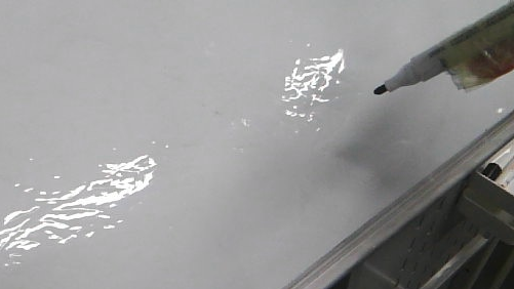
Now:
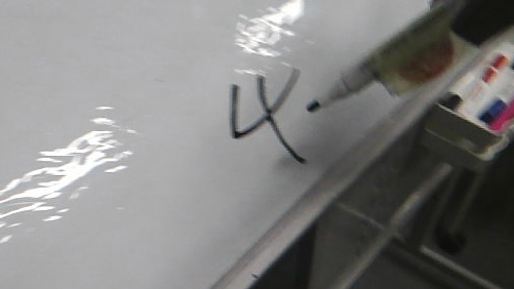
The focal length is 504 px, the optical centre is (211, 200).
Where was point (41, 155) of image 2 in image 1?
[103, 168]
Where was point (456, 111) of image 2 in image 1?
[495, 180]
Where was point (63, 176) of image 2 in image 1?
[119, 191]
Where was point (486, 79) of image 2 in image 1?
out of view
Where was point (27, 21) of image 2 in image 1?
[107, 46]
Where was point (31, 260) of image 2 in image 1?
[80, 267]
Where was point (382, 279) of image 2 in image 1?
out of view
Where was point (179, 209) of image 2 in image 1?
[222, 237]
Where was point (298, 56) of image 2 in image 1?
[348, 107]
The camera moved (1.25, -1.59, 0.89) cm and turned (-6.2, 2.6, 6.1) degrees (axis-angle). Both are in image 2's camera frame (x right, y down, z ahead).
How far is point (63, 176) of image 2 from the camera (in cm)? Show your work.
Match in image 1: (119, 191)
Lens distortion: small
Without the rotation = (119, 191) rotated by (6.2, -2.6, -6.1) degrees = (91, 147)
Shift in y = 147 - 176 = -29 px
Pixels from centre = 147 - 200 = -53 px
Depth = (focal length * move down - pixels from centre * move ahead) / shift = (504 * (-1.59) - (-53) * 0.89) / (-29) = (-801.36 - (-47.17)) / (-29) = -754.19 / (-29) = 26.0 cm
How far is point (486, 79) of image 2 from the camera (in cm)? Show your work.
Match in image 1: out of view, so can't triangulate
Estimated depth ~ 61.5 cm
